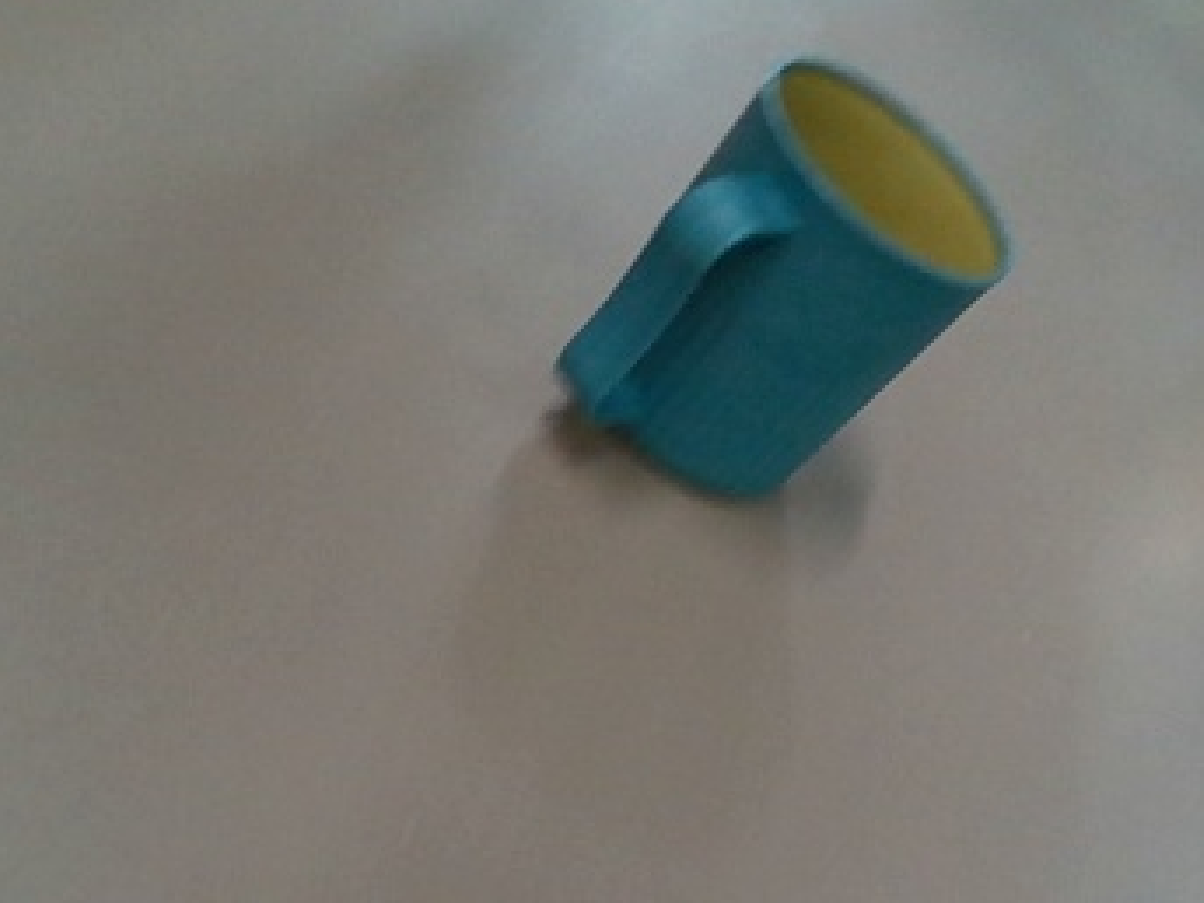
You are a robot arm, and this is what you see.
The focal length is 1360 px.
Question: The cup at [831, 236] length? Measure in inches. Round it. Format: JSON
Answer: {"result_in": 5}

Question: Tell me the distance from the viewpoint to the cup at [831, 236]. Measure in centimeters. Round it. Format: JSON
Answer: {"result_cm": 32}

